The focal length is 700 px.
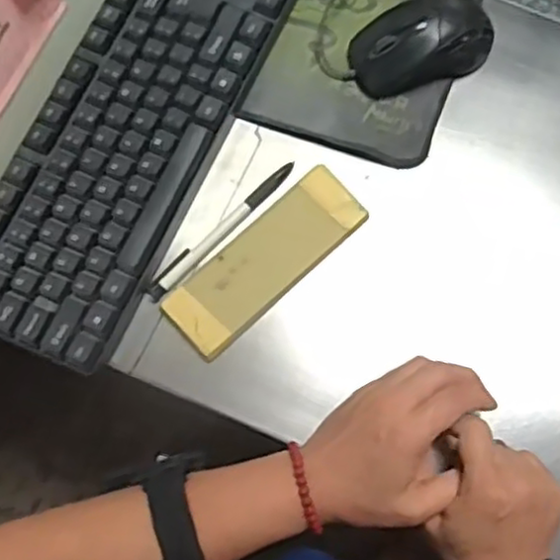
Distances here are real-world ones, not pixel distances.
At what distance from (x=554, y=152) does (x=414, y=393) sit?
0.757ft

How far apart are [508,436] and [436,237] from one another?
5.96 inches

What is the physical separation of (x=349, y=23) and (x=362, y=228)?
16.2 cm

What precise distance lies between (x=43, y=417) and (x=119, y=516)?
1111 mm

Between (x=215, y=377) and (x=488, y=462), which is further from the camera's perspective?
(x=215, y=377)

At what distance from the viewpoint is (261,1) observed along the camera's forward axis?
54.1cm

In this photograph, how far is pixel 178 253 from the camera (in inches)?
20.07

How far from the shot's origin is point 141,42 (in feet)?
1.748

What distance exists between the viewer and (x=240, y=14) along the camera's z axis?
535mm

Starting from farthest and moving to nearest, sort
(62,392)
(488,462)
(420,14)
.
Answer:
(62,392) → (420,14) → (488,462)

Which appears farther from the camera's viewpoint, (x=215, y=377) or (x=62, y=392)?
(x=62, y=392)

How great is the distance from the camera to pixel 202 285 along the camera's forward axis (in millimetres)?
491

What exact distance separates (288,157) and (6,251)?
8.15 inches

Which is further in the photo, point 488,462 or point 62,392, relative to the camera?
point 62,392

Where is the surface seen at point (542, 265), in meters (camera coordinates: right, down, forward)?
(0.191, -0.011, 0.502)

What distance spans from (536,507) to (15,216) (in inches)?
15.33

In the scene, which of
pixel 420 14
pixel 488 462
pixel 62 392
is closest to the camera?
pixel 488 462

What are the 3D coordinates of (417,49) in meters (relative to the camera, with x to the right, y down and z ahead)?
(0.100, -0.167, 0.513)

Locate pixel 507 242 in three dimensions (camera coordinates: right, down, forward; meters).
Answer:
(0.167, -0.027, 0.509)

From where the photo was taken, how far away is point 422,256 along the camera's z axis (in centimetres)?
51.3

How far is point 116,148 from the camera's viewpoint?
51.1 centimetres

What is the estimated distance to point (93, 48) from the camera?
1.749 feet

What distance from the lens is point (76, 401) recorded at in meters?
1.448
